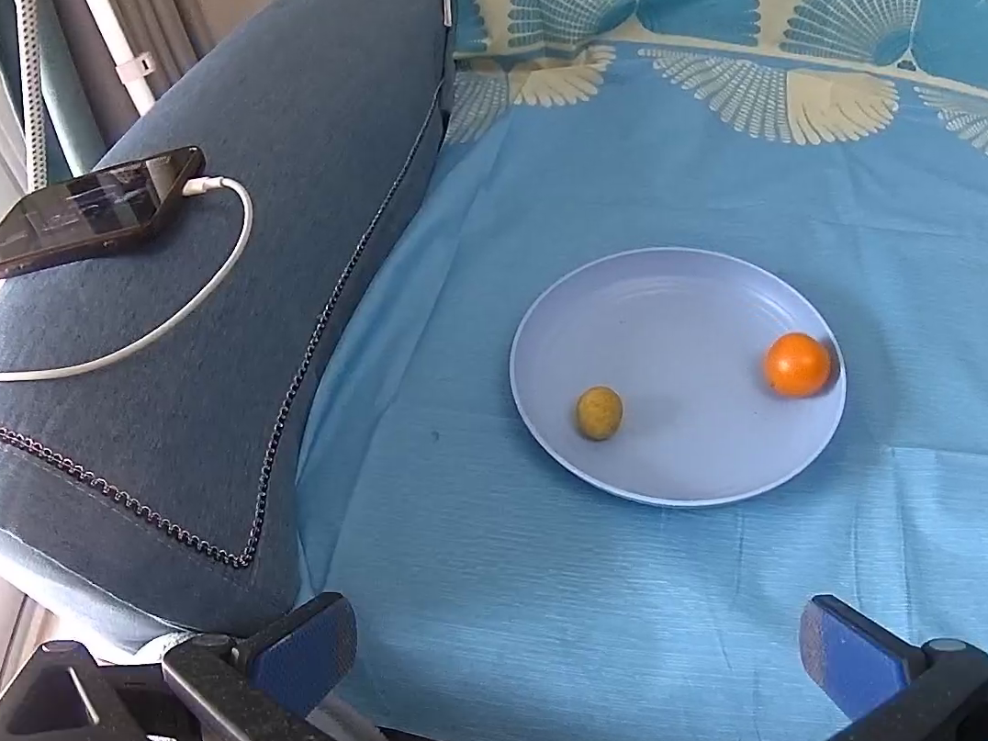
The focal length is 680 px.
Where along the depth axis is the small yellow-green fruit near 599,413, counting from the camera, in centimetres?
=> 38.0 centimetres
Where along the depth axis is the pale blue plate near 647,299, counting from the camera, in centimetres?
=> 44.7 centimetres
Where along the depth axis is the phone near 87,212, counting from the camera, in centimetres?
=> 29.5 centimetres
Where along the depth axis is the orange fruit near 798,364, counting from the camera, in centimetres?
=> 38.2 centimetres
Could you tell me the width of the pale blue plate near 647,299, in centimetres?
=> 20.0 centimetres
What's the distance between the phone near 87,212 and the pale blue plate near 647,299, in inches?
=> 14.1 inches
